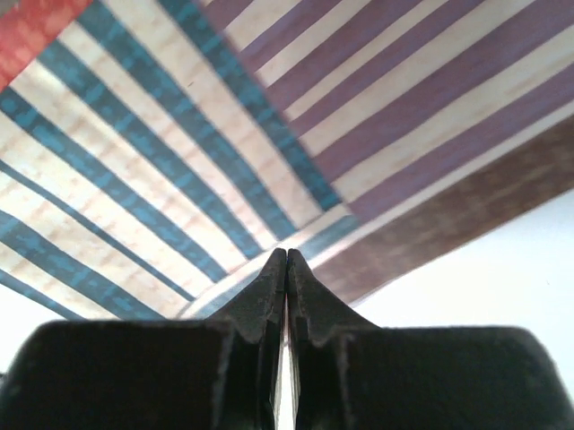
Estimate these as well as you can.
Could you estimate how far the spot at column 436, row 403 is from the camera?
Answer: Around 30 mm
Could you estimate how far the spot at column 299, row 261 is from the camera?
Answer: Around 124 mm
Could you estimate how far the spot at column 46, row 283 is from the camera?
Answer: Around 212 mm
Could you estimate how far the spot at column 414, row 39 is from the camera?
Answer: Around 136 mm
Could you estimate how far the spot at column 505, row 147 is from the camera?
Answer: Around 145 mm
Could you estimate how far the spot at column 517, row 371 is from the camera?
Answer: Around 31 mm
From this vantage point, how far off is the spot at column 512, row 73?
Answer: Around 135 mm
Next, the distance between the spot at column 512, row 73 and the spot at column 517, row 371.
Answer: Around 141 mm
